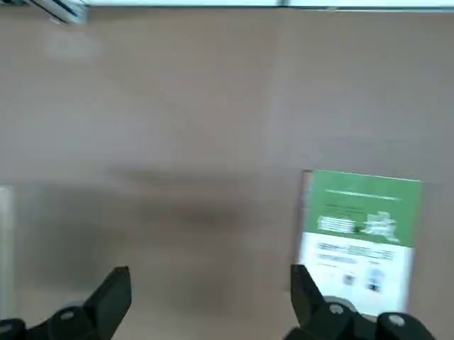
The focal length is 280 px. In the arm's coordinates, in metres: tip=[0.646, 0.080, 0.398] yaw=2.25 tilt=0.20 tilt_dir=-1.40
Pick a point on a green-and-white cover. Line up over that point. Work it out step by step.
Green-and-white cover: pixel (357, 253)
Spot straight below the gripper: (259, 195)
Offset right in the image ≈ 0.169 m
Offset up in the image ≈ -0.096 m
Image right, in the arm's axes = (cos(yaw), sin(yaw)) = (cos(2.25), sin(2.25)) = (-0.628, 0.778)
Image up, in the arm's axes = (-sin(yaw), cos(yaw)) = (-0.778, -0.628)
Move = offset right × image right + offset up × image up = 0.169 × (-0.628, 0.778) + (-0.096) × (-0.778, -0.628) = (-0.031, 0.192) m
Target = tip + move = (0.646, 0.080) + (-0.031, 0.192) = (0.615, 0.272) m
Distance to move = √((-0.031)² + 0.192²) = 0.194 m
Already lined up (within 0.02 m)? 0.194 ≥ 0.02, so no
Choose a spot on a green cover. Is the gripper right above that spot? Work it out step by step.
Green cover: pixel (353, 205)
Spot straight below the gripper: (259, 195)
Offset right in the image ≈ 0.163 m
Offset up in the image ≈ -0.013 m
Image right, in the arm's axes = (cos(yaw), sin(yaw)) = (cos(2.25), sin(2.25)) = (-0.628, 0.778)
Image up, in the arm's axes = (-sin(yaw), cos(yaw)) = (-0.778, -0.628)
Move = offset right × image right + offset up × image up = 0.163 × (-0.628, 0.778) + (-0.013) × (-0.778, -0.628) = (-0.092, 0.135) m
Target = tip + move = (0.646, 0.080) + (-0.092, 0.135) = (0.554, 0.215) m
Distance to move = √((-0.092)² + 0.135²) = 0.163 m
Lined up (within 0.02 m)? 0.163 ≥ 0.02, so no
